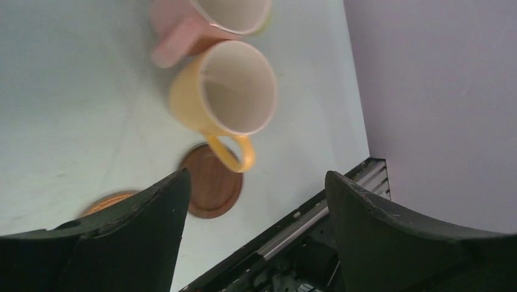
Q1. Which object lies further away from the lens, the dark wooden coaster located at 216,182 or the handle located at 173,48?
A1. The dark wooden coaster

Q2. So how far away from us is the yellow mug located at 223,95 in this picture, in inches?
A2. About 11.6 in

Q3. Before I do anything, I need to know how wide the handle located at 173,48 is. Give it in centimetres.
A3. About 2.0 cm

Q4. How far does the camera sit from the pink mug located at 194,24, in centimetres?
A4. About 19.7 cm

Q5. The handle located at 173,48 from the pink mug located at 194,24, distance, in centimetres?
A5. About 2.6 cm

